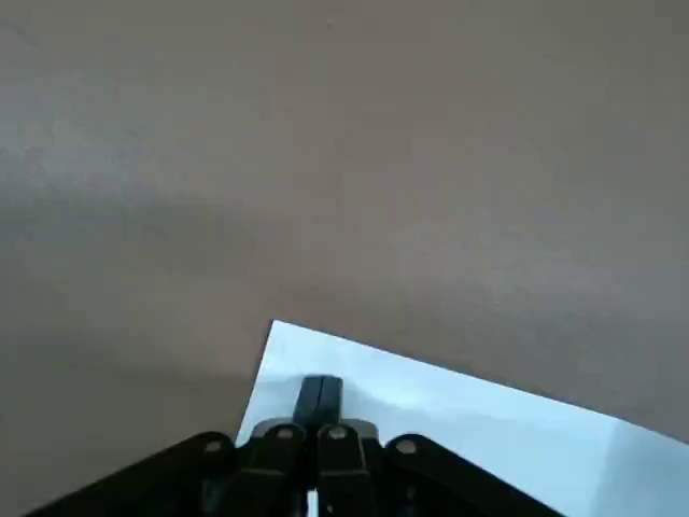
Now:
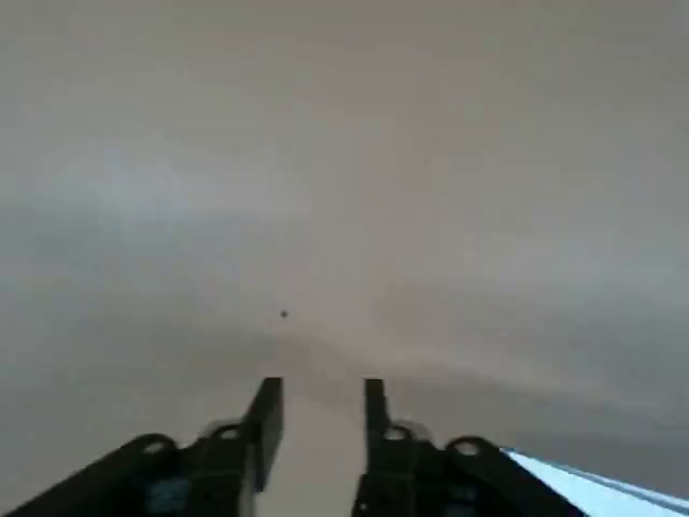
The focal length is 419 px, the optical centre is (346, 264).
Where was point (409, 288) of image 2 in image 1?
[150, 80]
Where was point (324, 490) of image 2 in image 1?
[4, 389]
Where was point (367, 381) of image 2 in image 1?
on the gripper
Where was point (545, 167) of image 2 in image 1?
out of view
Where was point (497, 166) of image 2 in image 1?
out of view
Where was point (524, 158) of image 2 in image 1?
out of view
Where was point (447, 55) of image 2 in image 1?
out of view
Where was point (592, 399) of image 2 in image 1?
[404, 252]
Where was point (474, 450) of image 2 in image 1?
on the gripper
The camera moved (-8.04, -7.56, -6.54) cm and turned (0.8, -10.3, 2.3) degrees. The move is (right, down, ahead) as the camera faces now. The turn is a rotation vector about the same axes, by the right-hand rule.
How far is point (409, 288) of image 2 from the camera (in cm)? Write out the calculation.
In image 1: (150, 80)
Lens distortion: small
Corrected for the turn = (150, 80) rotated by (-0.8, 10.3, -2.3) degrees = (230, 104)
Parallax in y = 104 - 288 = -184 px
Pixels from centre = 104 - 264 = -160 px
Depth = (focal length * move down - pixels from centre * move ahead) / parallax = (419 * (-7.56) - (-160) * (-6.54)) / (-184) = (-3167.64 - 1046.4) / (-184) = -4214.04 / (-184) = 22.9 cm
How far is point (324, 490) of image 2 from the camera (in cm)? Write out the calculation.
In image 1: (4, 389)
Lens distortion: small
Corrected for the turn = (4, 389) rotated by (-0.8, 10.3, -2.3) degrees = (118, 391)
Parallax in x = 118 - 324 = -206 px
Pixels from centre = 118 - 346 = -228 px
Depth = (focal length * move right - pixels from centre * move ahead) / parallax = (419 * (-8.04) - (-228) * (-6.54)) / (-206) = (-3368.76 - 1491.12) / (-206) = -4859.88 / (-206) = 23.6 cm
